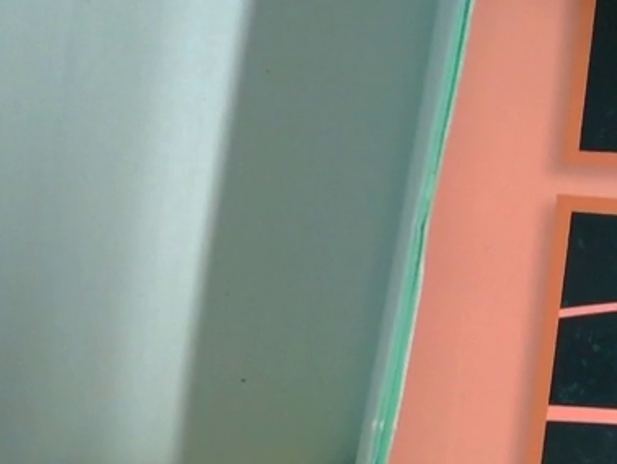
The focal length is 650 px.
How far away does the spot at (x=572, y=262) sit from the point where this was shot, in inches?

18

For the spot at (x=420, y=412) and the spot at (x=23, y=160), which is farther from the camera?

spot at (x=420, y=412)

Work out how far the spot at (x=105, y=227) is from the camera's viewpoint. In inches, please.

4

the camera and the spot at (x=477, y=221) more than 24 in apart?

No

